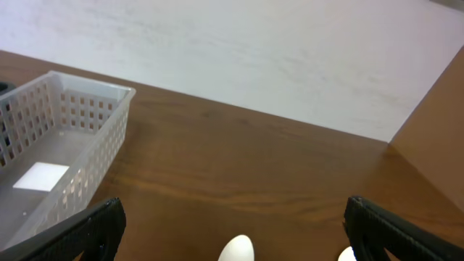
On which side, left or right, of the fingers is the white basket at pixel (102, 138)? left
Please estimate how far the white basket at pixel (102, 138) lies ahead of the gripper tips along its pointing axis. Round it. 16 centimeters
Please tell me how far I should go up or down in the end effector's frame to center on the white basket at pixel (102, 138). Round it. down by 4 centimeters
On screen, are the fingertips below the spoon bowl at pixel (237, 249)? no
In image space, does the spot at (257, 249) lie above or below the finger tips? below
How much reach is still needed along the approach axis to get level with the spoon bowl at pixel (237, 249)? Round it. 12 centimeters
